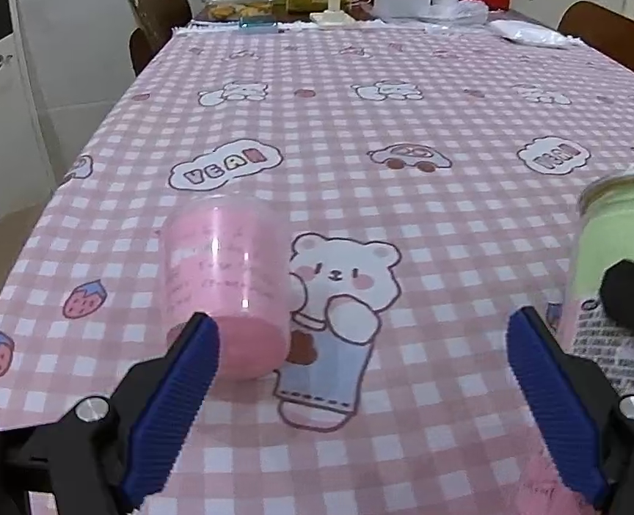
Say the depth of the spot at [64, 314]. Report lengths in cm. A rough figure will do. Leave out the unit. 23
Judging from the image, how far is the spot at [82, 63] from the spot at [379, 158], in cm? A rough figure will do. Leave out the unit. 124
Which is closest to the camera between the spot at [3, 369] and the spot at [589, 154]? spot at [3, 369]
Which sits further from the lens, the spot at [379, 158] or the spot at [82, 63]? spot at [82, 63]
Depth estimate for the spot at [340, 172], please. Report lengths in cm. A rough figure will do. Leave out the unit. 35
